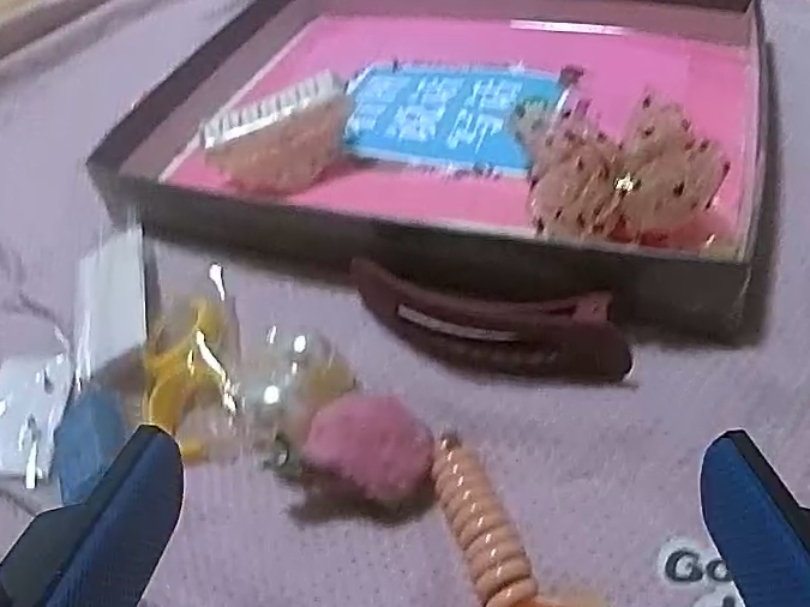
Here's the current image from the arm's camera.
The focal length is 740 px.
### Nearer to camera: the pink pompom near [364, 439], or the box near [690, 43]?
Should be the pink pompom.

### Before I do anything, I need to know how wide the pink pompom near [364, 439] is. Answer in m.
Looks like 0.041m.

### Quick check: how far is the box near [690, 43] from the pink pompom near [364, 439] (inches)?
11.9in or so.

